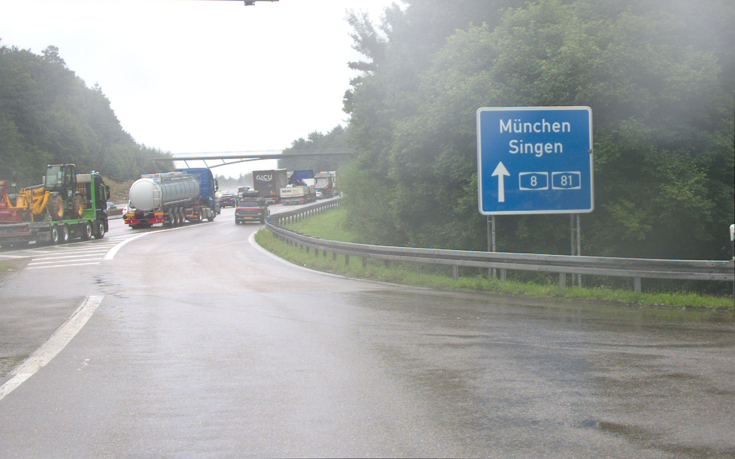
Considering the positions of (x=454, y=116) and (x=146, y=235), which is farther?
(x=146, y=235)

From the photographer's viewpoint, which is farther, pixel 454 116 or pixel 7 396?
pixel 454 116

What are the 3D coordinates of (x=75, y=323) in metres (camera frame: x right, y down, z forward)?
(-3.88, 1.32, 17.58)

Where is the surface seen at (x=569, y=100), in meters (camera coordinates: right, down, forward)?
(4.96, -3.00, 31.79)

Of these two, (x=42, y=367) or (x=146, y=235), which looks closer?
(x=42, y=367)

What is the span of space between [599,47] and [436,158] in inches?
212

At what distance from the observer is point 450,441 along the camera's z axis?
28.7 ft

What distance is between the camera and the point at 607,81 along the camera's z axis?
103 feet

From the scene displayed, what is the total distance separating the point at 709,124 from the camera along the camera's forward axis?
33219mm

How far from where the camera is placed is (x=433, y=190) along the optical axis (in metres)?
34.7

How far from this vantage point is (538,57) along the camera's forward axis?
33164 millimetres

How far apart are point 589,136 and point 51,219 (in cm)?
3863

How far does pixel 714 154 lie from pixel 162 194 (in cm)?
5045

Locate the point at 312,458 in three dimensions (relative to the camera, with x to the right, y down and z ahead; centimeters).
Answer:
(-32, 142, 805)

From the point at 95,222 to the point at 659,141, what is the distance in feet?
117

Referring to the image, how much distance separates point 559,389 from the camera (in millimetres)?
11122

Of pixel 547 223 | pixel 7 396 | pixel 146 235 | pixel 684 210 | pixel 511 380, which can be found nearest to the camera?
pixel 7 396

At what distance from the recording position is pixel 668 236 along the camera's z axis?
110ft

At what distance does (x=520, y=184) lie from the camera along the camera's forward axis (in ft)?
91.8

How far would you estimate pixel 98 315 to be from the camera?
19.2m

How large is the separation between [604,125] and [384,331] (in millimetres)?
16301

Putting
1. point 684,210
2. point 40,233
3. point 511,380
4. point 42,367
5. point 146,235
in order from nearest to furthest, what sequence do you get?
point 511,380 < point 42,367 < point 684,210 < point 40,233 < point 146,235

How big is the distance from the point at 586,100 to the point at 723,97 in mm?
3467
